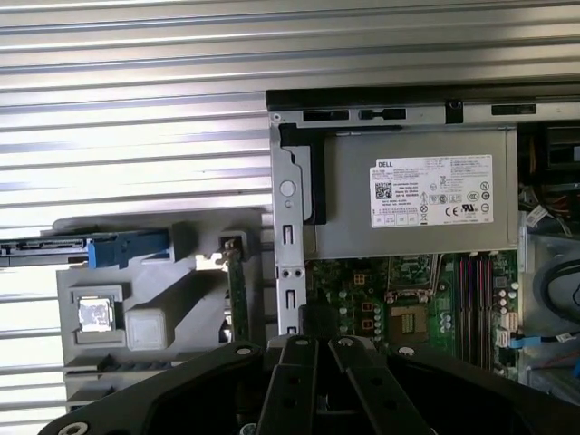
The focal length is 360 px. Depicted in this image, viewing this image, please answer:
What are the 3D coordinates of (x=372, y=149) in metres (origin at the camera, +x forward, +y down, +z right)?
(0.221, -0.044, 0.050)

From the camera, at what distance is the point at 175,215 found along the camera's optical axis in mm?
374

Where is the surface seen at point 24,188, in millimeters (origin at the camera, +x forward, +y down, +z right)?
(374, -36, -282)

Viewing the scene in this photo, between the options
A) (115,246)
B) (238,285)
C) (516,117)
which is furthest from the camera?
(238,285)

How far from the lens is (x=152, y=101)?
1.213 feet

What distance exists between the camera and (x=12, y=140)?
371 millimetres

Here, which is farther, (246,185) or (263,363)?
(246,185)

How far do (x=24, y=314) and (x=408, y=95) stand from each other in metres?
0.431

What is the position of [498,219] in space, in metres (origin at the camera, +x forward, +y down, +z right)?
(0.224, -0.001, 0.131)

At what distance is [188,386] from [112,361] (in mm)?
343

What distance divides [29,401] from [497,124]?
1.684ft

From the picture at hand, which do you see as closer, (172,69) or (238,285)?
(238,285)

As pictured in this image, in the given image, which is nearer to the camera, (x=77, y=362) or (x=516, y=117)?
(x=516, y=117)

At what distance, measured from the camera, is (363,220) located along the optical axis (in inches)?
8.77

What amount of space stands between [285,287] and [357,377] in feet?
0.387

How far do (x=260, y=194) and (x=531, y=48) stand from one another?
320 millimetres

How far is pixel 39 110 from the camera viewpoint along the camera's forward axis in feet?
1.213

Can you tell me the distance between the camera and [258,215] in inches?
14.81

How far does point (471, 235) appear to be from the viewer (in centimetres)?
22.4

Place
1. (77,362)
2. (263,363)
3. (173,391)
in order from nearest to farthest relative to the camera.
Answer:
(173,391), (263,363), (77,362)

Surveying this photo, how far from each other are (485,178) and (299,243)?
12.4cm

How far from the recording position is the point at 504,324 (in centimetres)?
36.5

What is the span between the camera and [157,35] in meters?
0.366
